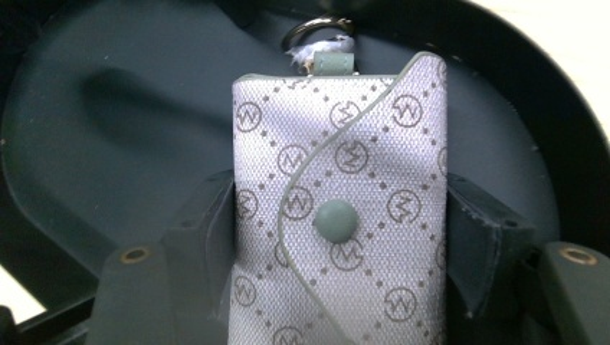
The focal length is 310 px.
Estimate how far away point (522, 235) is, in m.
0.064
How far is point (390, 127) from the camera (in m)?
0.076
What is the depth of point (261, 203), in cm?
8.1
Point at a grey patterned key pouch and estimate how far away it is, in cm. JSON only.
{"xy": [340, 137], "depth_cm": 7.8}
